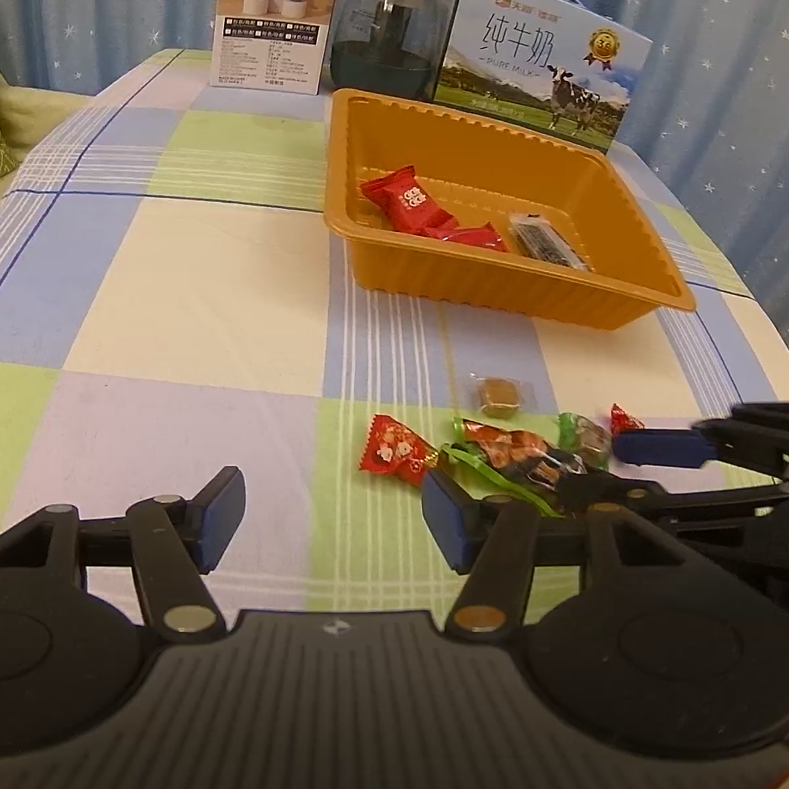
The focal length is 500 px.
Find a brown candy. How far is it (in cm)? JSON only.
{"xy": [497, 395], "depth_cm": 27.7}
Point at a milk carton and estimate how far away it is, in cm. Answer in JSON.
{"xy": [540, 77], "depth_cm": 52.4}
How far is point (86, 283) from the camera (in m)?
0.293
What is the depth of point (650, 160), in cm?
73.9
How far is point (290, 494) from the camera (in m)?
0.230
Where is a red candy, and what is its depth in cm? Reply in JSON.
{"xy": [391, 451], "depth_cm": 23.5}
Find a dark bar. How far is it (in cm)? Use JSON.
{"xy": [544, 242], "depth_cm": 36.8}
